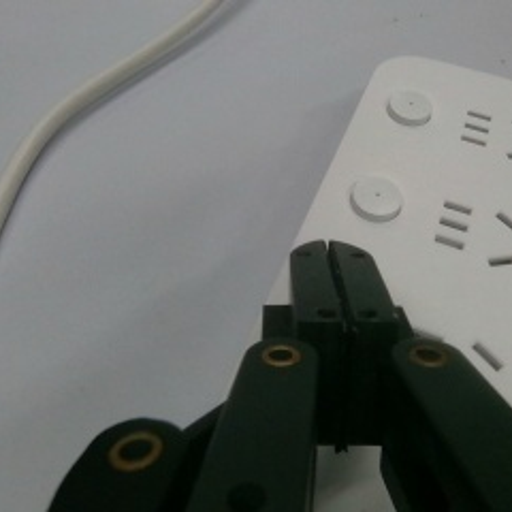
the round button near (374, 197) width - 1.5 centimetres
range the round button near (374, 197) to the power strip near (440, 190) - 2.1 centimetres
